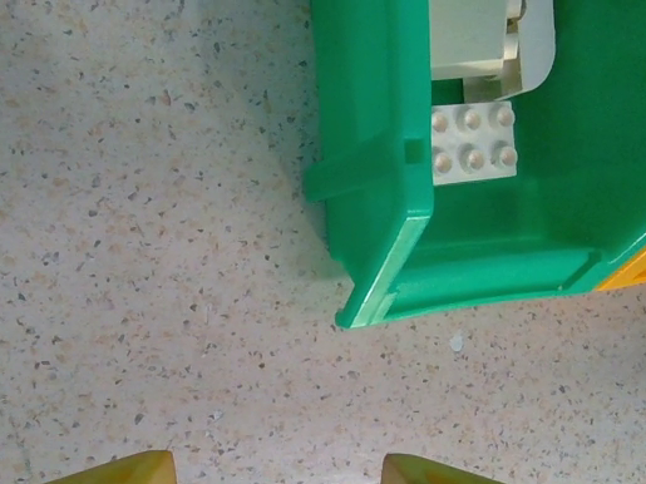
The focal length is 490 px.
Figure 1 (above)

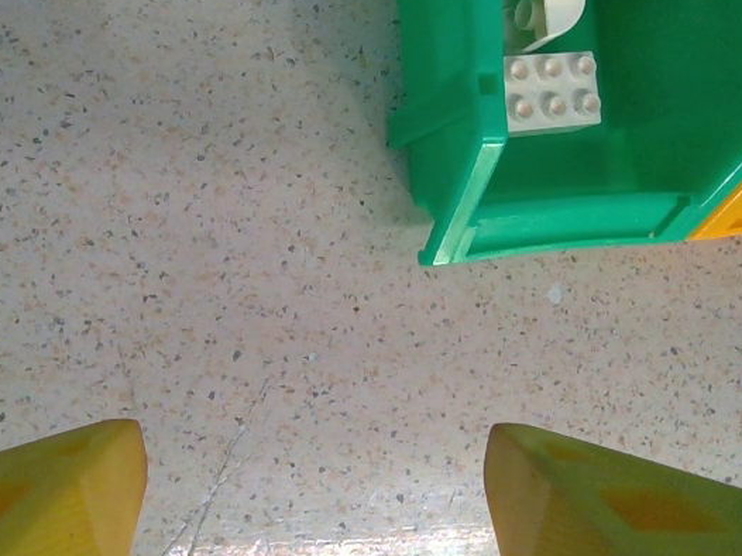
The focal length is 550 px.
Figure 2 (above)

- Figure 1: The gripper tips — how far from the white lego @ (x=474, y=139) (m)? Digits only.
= 0.169
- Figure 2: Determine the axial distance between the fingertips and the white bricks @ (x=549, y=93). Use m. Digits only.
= 0.171
